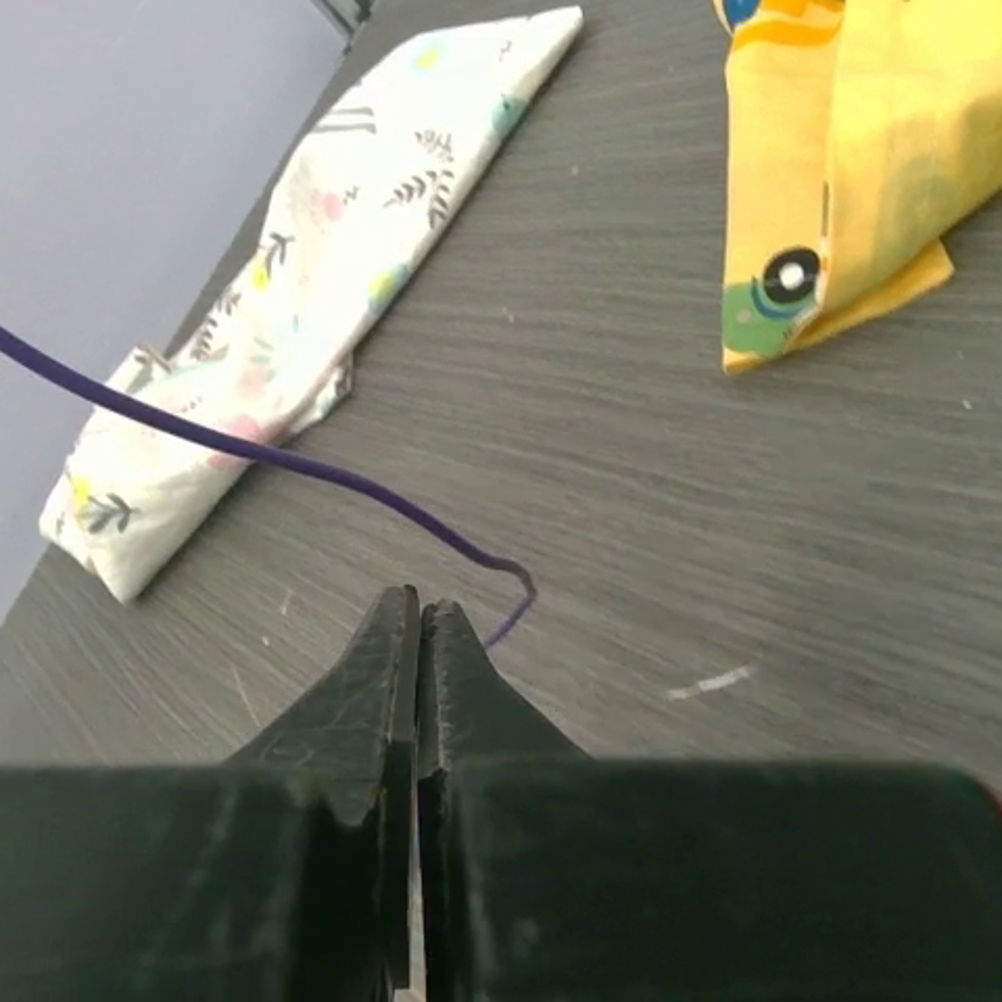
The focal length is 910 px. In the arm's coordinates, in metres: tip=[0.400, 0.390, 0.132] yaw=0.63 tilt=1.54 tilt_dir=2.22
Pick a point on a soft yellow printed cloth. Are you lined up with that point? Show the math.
Soft yellow printed cloth: pixel (907, 99)
Going straight down, the gripper lands at: (709, 811)
Gap right in the image ≈ 0.106 m
Gap up in the image ≈ 0.147 m
Image right, in the arm's axes = (cos(yaw), sin(yaw)) = (cos(0.63), sin(0.63)) = (0.808, 0.589)
Image up, in the arm's axes = (-sin(yaw), cos(yaw)) = (-0.589, 0.808)
Move = gap right * image right + gap up * image up = 0.106 * (0.808, 0.589) + 0.147 * (-0.589, 0.808) = (-0.001, 0.181) m
Target = tip + move = (0.400, 0.390) + (-0.001, 0.181) = (0.399, 0.571) m
Distance to move = sqrt((-0.001)^2 + 0.181^2) = 0.181 m
Lined up (within 0.02 m)? 0.181 >= 0.02, so no
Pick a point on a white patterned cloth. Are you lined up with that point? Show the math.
White patterned cloth: pixel (385, 168)
Going straight down, the gripper lands at: (709, 811)
Gap right in the image ≈ -0.088 m
Gap up in the image ≈ 0.330 m
Image right, in the arm's axes = (cos(yaw), sin(yaw)) = (cos(0.63), sin(0.63)) = (0.808, 0.589)
Image up, in the arm's axes = (-sin(yaw), cos(yaw)) = (-0.589, 0.808)
Move = gap right * image right + gap up * image up = -0.088 * (0.808, 0.589) + 0.330 * (-0.589, 0.808) = (-0.265, 0.215) m
Target = tip + move = (0.400, 0.390) + (-0.265, 0.215) = (0.135, 0.605) m
Distance to move = sqrt((-0.265)^2 + 0.215^2) = 0.341 m
Lined up (within 0.02 m)? 0.341 >= 0.02, so no
